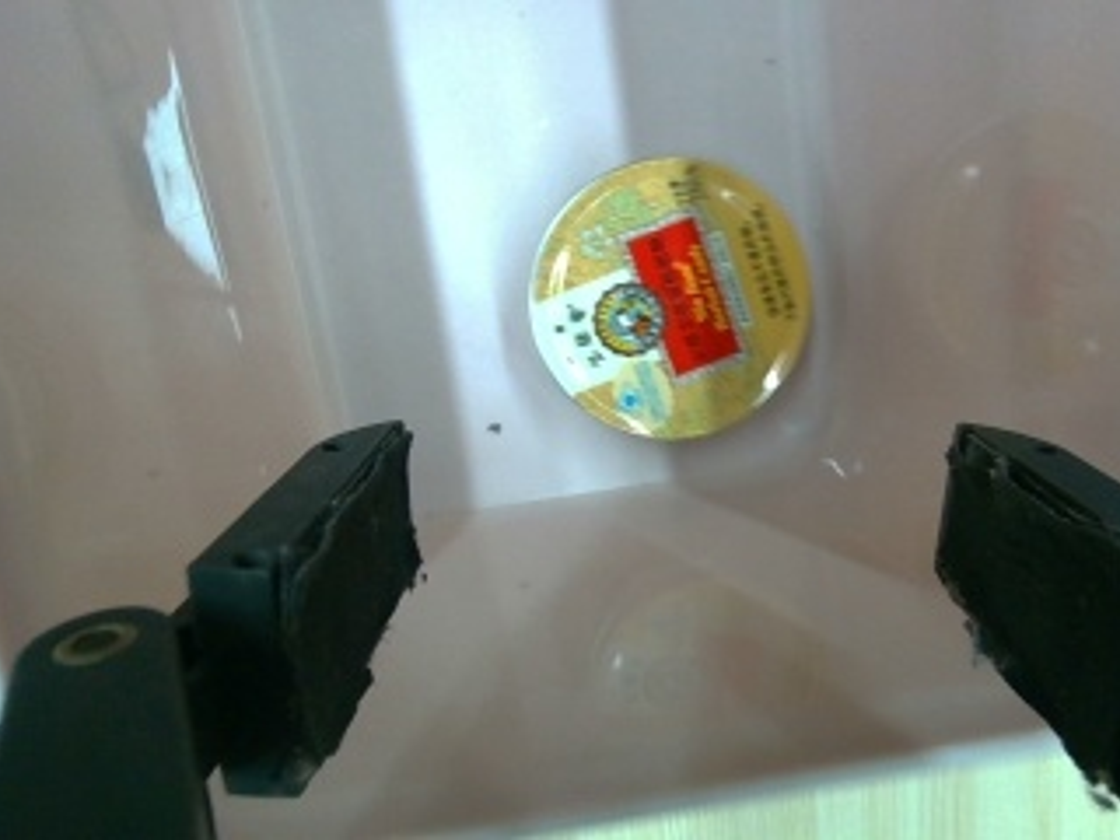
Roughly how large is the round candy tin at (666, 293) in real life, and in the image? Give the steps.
True size ≈ 6.9 cm
Edges: (573, 200), (768, 395)
Size in the image = √((768 - 573)² + (395 - 200)²) = 276 px
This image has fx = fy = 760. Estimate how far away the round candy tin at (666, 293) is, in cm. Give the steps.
Depth = focal length · true size / size in the image = 760 · 6.9 / 276 = 19.0 cm
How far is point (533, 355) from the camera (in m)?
0.21
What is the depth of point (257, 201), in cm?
19.9
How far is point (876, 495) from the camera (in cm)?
22.9
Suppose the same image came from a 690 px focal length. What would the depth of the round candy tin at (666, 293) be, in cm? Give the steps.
Depth = focal length · true size / size in the image = 690 · 6.9 / 276 = 17.2 cm
